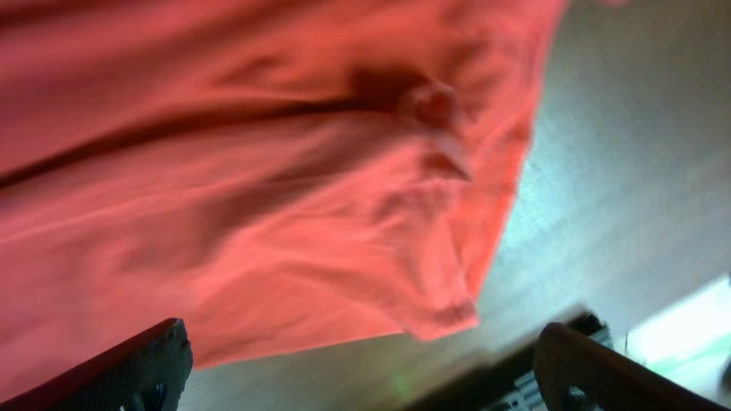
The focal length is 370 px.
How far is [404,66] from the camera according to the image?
0.219 metres

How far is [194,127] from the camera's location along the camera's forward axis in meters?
0.205

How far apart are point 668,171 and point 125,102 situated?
0.396m

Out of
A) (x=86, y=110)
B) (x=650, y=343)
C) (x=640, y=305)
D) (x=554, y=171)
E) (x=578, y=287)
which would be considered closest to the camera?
(x=86, y=110)

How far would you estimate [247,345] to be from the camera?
274 mm

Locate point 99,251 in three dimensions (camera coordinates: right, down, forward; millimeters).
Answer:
(-157, 29, 220)

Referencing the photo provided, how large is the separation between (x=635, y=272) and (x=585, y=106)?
0.190 meters

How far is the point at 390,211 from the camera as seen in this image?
10.09 inches

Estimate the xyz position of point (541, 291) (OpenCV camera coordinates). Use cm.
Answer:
(16.0, 7.8, 32.8)

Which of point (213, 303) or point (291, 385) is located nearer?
point (213, 303)

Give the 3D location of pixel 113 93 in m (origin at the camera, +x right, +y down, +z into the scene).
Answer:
(-0.128, -0.057, 0.189)

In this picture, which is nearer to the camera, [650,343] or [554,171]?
[554,171]

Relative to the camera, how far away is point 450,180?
258 mm

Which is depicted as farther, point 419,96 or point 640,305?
point 640,305

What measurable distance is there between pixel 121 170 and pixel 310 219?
111 millimetres

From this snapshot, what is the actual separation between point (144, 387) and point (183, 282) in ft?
0.589

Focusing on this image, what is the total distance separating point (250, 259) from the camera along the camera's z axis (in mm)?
246

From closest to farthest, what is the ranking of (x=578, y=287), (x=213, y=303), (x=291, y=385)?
1. (x=213, y=303)
2. (x=291, y=385)
3. (x=578, y=287)

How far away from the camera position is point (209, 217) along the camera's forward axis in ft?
0.747

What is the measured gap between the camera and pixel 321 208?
9.58 inches

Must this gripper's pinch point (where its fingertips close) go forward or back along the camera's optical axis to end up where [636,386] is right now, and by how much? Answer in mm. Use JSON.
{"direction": "back", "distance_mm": 33}

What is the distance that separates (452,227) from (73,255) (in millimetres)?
245

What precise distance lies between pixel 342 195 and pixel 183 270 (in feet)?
0.370

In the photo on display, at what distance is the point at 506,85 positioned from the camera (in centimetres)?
23.8

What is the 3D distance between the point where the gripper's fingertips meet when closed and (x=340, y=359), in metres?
0.228

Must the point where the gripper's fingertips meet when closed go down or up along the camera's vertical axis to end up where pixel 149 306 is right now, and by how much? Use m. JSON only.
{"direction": "down", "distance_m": 0.033}

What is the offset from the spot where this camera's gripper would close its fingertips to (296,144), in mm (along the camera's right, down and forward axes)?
(-39, -71, 127)
